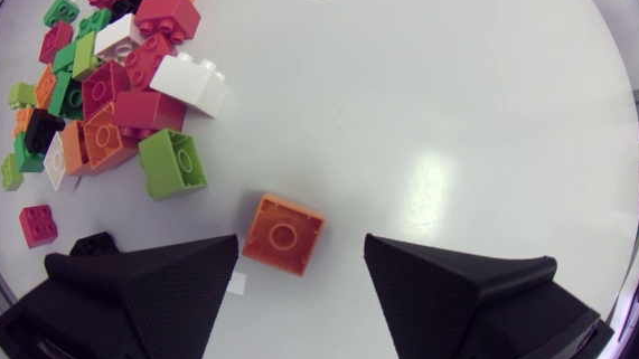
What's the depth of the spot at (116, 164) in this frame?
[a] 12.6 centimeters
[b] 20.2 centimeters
a
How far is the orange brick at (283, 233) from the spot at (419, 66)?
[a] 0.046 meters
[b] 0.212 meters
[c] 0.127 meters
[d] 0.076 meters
c
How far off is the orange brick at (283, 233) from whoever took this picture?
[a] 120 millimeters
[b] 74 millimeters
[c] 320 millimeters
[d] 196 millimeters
a
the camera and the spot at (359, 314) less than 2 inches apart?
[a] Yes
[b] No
b
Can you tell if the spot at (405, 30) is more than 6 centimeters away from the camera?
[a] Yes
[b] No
a
